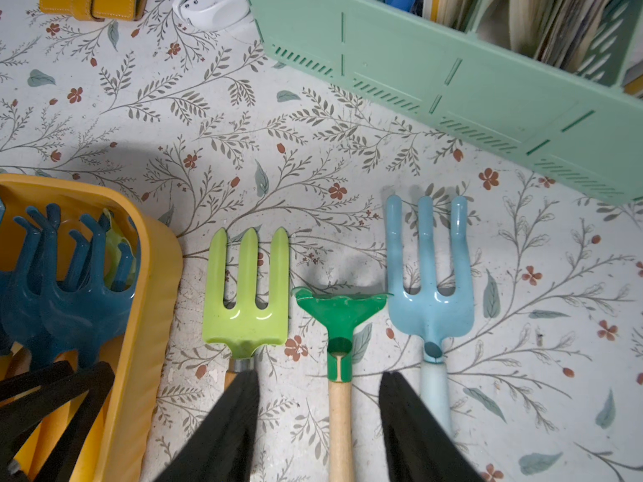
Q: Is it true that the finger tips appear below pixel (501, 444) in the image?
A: no
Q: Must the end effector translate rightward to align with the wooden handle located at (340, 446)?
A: yes
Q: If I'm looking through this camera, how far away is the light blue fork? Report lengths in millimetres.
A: 222
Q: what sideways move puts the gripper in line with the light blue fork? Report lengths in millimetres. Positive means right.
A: 84
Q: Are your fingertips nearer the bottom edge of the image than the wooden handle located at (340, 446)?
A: no
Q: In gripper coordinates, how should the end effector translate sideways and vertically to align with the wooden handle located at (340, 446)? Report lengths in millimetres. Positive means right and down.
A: [12, 131]
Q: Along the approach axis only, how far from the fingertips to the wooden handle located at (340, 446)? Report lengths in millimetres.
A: 51
